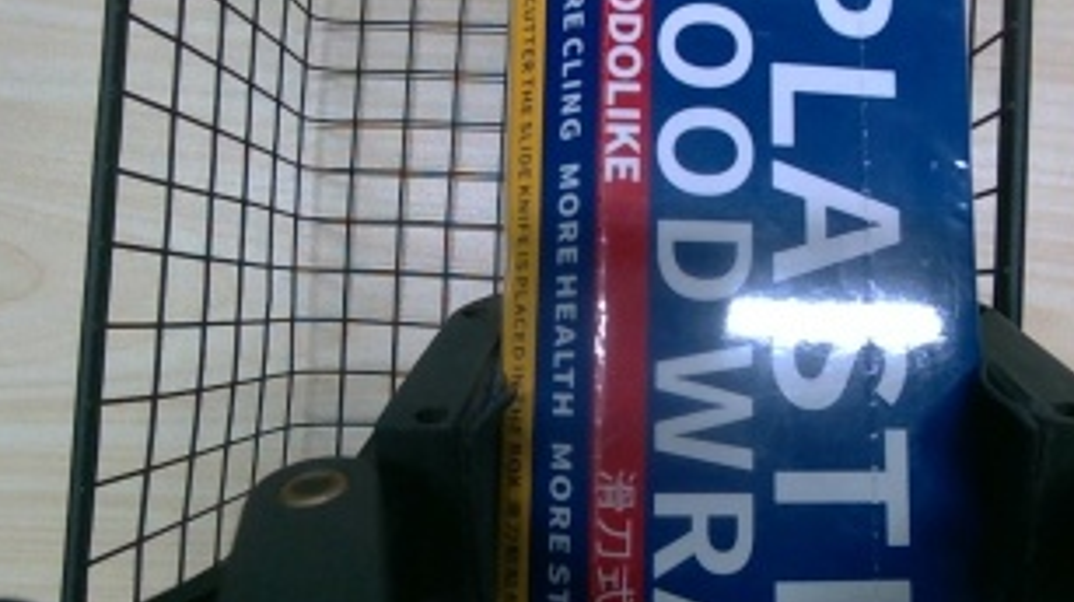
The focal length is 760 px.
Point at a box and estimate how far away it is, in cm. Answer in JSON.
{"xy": [739, 533], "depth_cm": 7.6}
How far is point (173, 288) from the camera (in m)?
0.195
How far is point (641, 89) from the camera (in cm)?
8.0
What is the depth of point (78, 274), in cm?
19.5
